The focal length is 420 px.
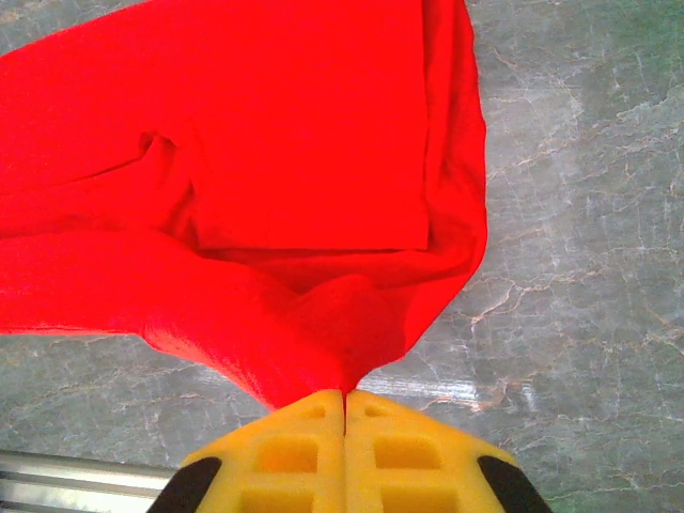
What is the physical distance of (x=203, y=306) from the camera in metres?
0.266

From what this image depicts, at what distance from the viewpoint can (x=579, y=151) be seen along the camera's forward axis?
11.00 inches

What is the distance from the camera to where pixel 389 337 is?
0.863 feet

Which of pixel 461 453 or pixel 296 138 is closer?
pixel 461 453

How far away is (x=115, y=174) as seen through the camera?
12.73 inches

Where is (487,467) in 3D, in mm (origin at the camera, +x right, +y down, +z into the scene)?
(21, 32, 61)

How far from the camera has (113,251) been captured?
0.306 meters

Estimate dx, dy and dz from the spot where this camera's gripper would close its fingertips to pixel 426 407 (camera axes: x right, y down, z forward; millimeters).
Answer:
(60, 81, 220)

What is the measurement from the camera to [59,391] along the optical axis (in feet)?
1.234

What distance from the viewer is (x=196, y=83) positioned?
31.0 cm

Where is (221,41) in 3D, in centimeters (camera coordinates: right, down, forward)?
(-9.1, -15.5, 30.3)

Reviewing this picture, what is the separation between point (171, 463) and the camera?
1.182ft

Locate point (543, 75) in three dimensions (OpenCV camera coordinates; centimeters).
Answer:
(13.3, -12.0, 28.0)

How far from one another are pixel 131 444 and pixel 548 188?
0.400 metres

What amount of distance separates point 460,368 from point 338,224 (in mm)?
138

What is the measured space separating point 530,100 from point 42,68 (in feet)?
1.209

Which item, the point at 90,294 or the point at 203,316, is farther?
the point at 90,294

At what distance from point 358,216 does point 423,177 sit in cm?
5.2

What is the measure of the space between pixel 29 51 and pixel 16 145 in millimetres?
74

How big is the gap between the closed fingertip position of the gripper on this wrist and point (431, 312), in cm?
19.4

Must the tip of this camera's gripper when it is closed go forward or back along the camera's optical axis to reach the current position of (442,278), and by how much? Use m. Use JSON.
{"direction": "forward", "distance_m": 0.192}

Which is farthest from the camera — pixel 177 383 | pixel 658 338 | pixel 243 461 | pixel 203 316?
pixel 177 383

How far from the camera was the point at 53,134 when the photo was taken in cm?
33.0

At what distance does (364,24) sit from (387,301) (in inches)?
7.49

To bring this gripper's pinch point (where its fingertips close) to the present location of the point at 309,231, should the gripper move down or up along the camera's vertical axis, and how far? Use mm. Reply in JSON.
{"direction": "up", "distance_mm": 51}

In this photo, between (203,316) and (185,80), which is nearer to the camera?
(203,316)

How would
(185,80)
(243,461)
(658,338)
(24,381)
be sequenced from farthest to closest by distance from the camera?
(24,381) > (185,80) > (658,338) > (243,461)
